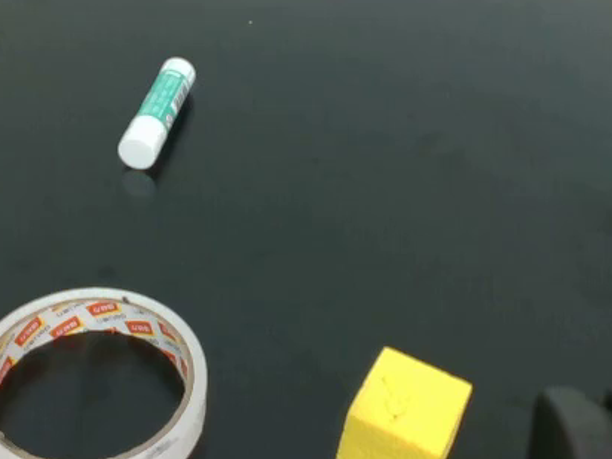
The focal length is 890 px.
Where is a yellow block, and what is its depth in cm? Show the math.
Position in the image: (407, 409)
Edge pixels: (351, 405), (448, 448)
Span in the image = √((448 - 351)² + (448 - 405)²) = 106 px
Real span ≈ 3.7 cm
Distance = focal length × real span / span in the image = 890 × 3.7 / 106 = 31.1 cm
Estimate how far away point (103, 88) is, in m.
0.546
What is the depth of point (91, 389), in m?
0.380
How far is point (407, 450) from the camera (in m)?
0.327
